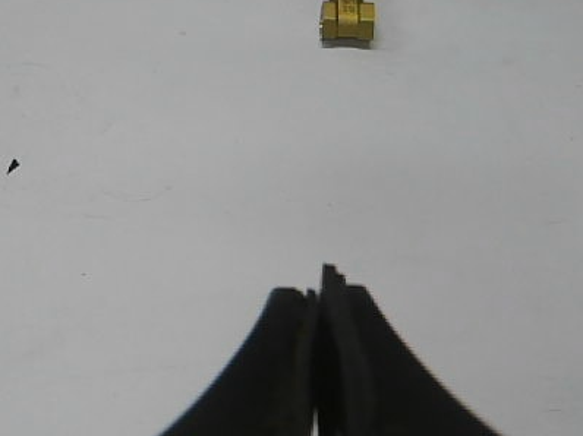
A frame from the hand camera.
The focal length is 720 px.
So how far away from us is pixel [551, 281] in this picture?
roughly 37.2 cm

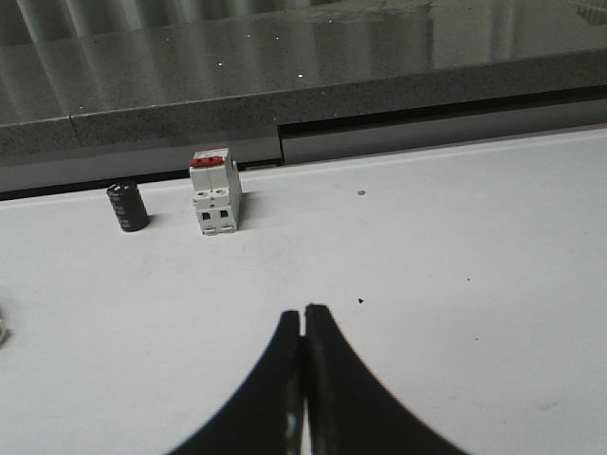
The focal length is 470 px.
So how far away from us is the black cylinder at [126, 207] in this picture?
roughly 47.5 cm

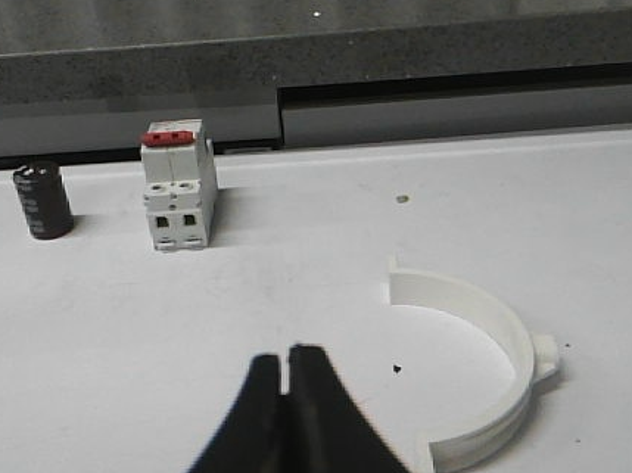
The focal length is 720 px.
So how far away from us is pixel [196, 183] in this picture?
roughly 45.2 cm

